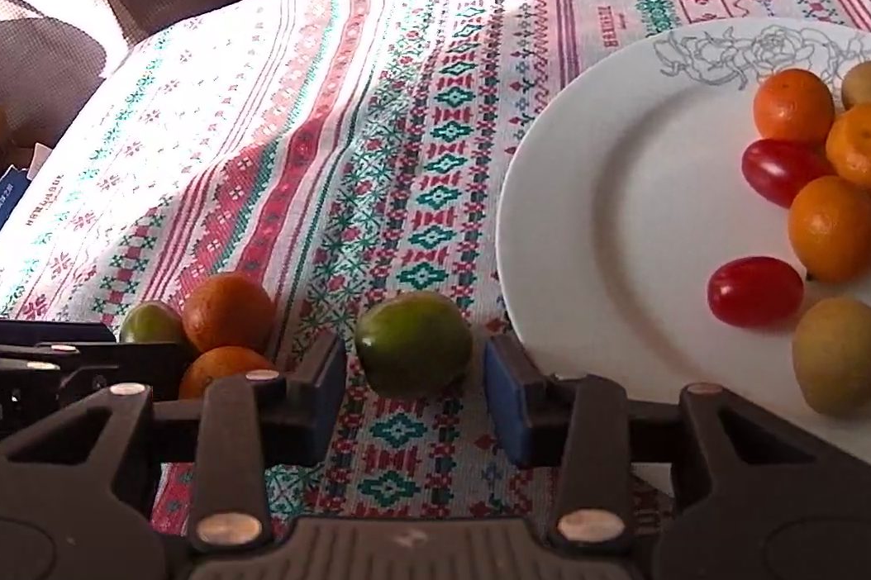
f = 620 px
<question>Should someone behind the camera, looking the same way, grab the white plate @ <625, 197> with their left or right hand to avoid reaching across their body?</question>
<answer>right</answer>
<question>Suppose this picture is shown in an ordinary, unmirrored preview. Does the red tomato @ <754, 291> appear on the right or left side of the green fruit @ <415, 343>?</question>
<answer>right</answer>
<question>If this picture were rotated 180 degrees, would the green fruit @ <415, 343> end up to the right or left of the red tomato @ <754, 291>?</question>
<answer>right</answer>
